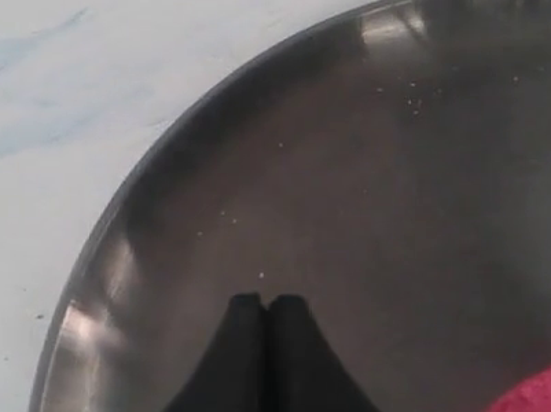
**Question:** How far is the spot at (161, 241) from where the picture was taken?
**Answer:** 7.8 inches.

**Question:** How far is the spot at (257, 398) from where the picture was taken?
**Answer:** 3.4 inches.

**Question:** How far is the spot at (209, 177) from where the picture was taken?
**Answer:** 8.0 inches.

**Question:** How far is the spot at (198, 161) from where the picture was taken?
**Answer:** 8.0 inches.

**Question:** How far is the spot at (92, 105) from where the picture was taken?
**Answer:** 9.4 inches.

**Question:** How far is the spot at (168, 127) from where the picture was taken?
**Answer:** 9.0 inches.

